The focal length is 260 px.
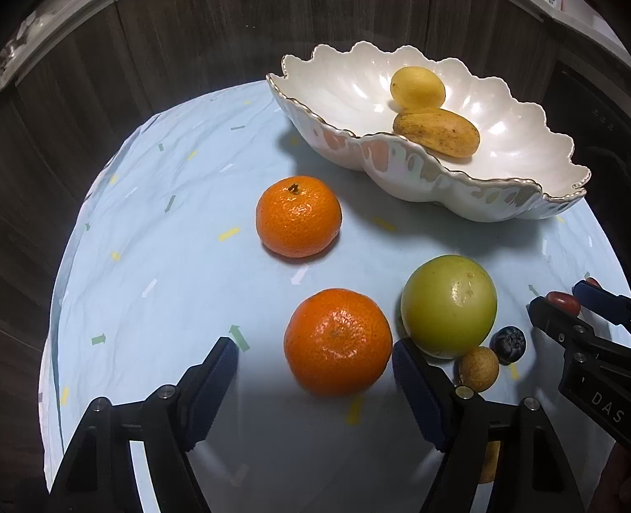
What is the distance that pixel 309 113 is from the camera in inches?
4.65

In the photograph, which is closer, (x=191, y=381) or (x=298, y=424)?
(x=191, y=381)

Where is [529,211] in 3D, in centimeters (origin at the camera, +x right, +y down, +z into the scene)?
(13.3, -3.1, 11.7)

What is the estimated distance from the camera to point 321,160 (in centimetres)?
19.7

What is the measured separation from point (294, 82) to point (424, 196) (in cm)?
15.2

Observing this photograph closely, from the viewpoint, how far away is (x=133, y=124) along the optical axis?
417 millimetres

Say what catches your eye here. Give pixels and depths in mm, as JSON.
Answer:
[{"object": "green round fruit", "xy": [448, 306], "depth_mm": 90}, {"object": "blueberry", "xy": [508, 344], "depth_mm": 103}, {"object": "bowl", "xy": [421, 174], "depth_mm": 109}, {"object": "small tan fruit", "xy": [478, 369], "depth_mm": 93}]

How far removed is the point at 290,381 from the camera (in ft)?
0.361

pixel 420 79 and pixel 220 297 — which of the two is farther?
pixel 420 79

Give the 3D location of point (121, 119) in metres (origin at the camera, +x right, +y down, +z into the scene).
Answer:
(-0.436, -0.322, 0.393)

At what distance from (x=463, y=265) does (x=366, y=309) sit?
47mm

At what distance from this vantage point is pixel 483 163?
0.631 ft

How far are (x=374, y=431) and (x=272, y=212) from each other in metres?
0.118

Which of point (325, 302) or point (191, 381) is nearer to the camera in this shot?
point (191, 381)

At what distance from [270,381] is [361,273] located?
7.6 cm

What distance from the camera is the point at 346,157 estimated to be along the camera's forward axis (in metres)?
0.141

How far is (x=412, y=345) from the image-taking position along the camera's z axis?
0.101 m

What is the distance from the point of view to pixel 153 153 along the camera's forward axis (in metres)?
0.222
